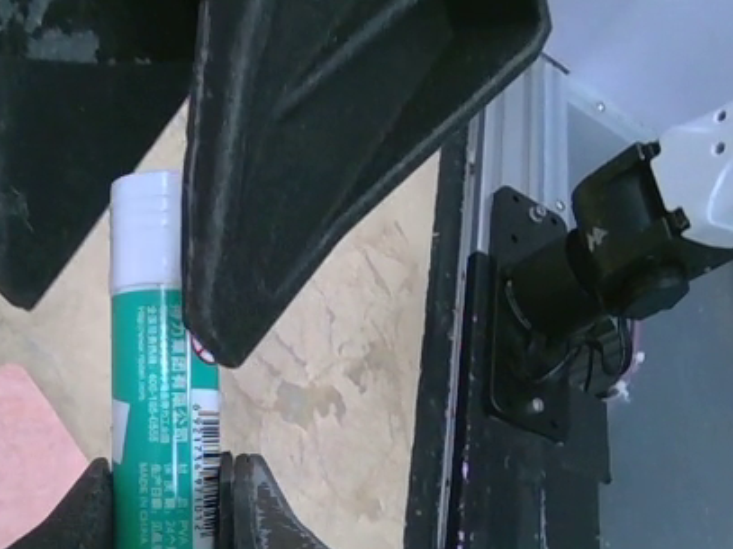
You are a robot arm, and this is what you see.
- Tell me the distance from the viewpoint to point (117, 99).
- 16.4 centimetres.
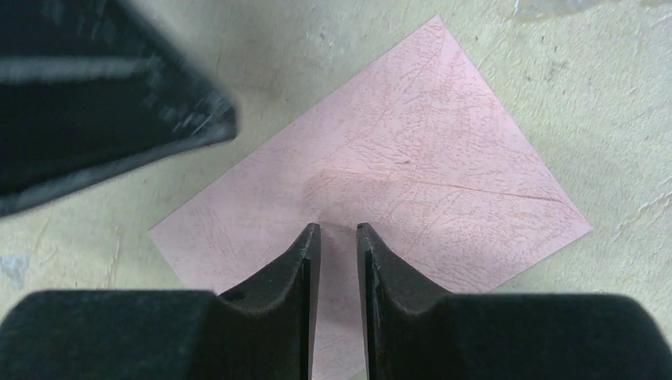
- Tell me the distance from the viewpoint to point (577, 20).
- 13.8 centimetres.
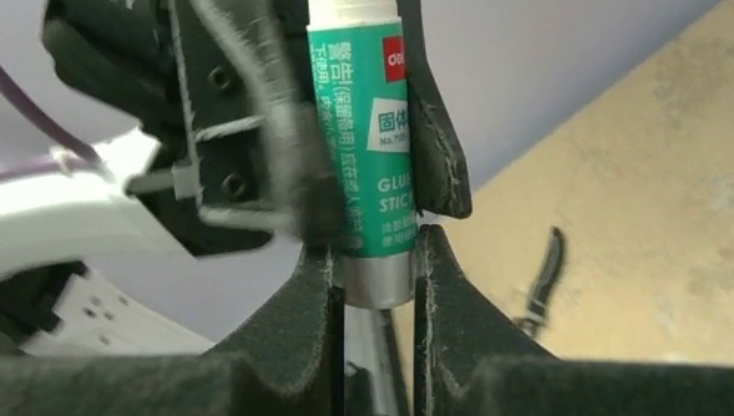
- Tell me the distance from the viewpoint to point (731, 87).
- 59.4 centimetres.
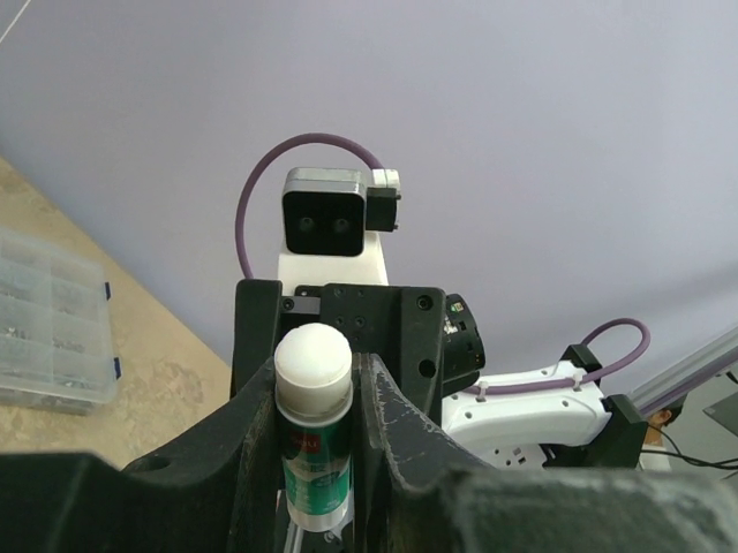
- Tell me the distance from the viewpoint to point (457, 320).
- 32.6 centimetres.
